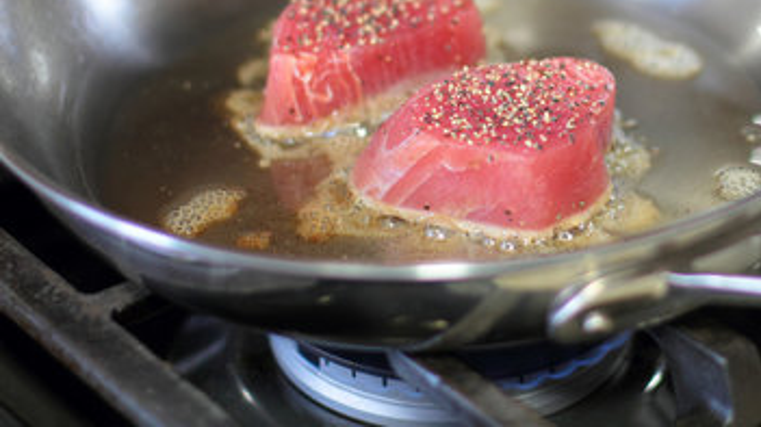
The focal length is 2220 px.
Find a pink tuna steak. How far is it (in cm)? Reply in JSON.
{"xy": [497, 148], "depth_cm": 65.7}
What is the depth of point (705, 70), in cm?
75.9
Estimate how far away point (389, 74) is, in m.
0.731
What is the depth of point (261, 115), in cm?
72.4
